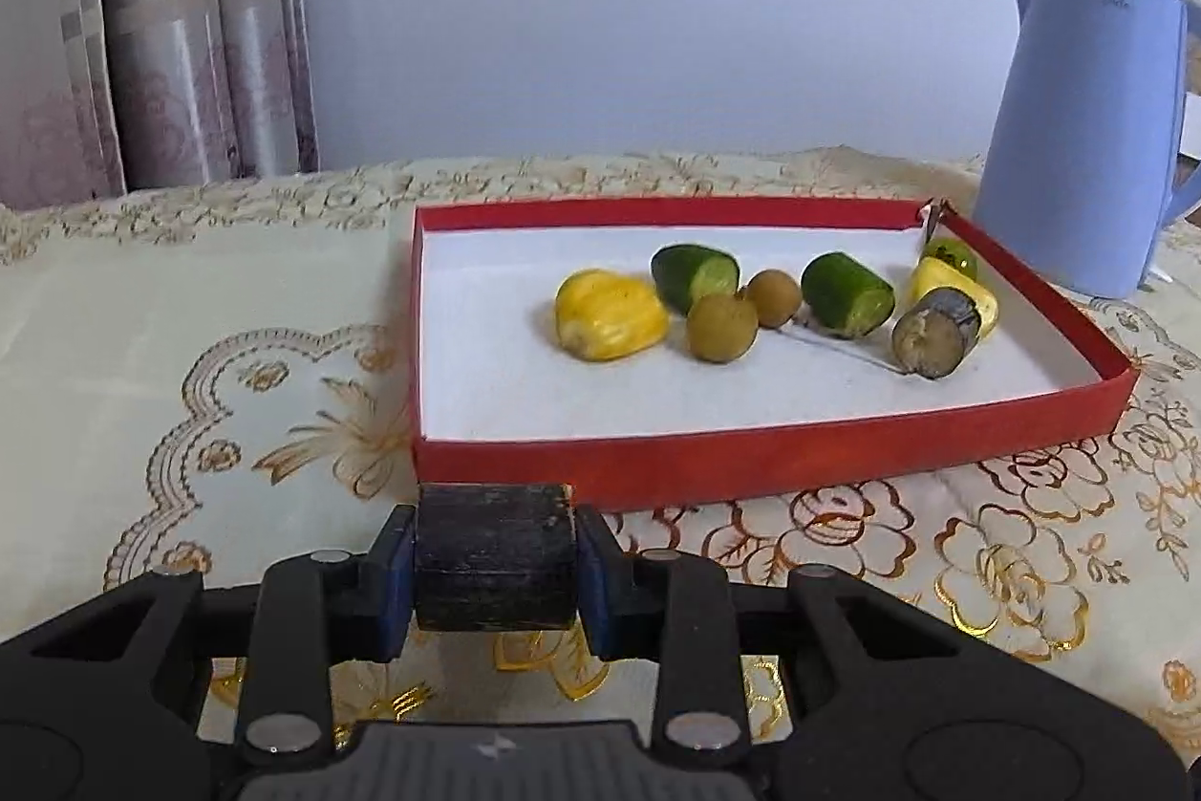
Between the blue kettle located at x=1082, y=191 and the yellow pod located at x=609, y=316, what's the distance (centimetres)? Somewhere around 35.4 cm.
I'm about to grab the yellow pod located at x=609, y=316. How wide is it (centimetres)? I'd say 4.8 cm.
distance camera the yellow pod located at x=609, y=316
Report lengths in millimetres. Roughly 282 mm.
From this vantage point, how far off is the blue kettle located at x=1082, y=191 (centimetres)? About 34.2 cm from the camera.
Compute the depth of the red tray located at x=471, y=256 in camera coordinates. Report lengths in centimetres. It's 35.8 cm away.
